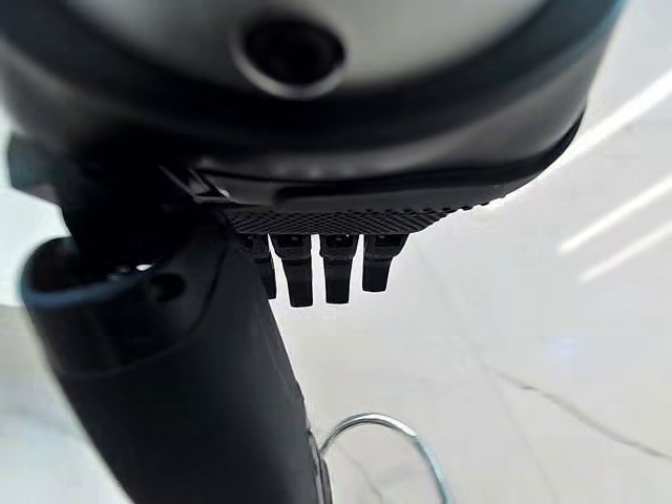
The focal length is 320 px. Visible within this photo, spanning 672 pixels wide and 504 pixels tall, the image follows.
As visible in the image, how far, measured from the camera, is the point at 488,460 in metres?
0.41

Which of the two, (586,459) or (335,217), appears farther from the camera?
(586,459)

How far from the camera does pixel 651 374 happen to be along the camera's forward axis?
1.100 ft

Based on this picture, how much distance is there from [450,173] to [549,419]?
447mm

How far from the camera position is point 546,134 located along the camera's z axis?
63mm

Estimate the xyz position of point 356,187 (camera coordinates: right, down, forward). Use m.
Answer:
(0.004, -0.016, 0.064)

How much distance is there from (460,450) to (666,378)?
0.793 feet

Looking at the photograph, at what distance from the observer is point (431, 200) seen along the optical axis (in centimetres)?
7.0

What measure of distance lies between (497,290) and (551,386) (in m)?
0.13

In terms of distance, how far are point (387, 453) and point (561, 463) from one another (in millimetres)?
212

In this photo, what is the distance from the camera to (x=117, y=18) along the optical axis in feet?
0.12

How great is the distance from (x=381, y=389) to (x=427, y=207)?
0.45m

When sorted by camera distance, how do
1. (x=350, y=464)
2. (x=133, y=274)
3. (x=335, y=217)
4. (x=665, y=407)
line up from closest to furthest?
(x=133, y=274) < (x=335, y=217) < (x=665, y=407) < (x=350, y=464)

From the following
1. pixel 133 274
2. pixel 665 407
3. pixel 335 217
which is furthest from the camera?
pixel 665 407

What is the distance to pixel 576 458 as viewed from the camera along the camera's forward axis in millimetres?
365

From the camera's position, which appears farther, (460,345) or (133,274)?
(460,345)

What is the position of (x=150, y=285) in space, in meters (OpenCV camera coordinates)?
(-0.029, 0.003, 0.050)

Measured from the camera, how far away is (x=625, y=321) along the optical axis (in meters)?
0.35

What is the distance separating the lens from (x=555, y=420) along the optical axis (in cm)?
38.0

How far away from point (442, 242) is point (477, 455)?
28.6 centimetres

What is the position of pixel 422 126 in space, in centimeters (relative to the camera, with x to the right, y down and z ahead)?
(1.4, -2.3, 5.2)

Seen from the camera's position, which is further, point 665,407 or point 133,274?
point 665,407

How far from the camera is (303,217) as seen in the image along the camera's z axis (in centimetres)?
7.5
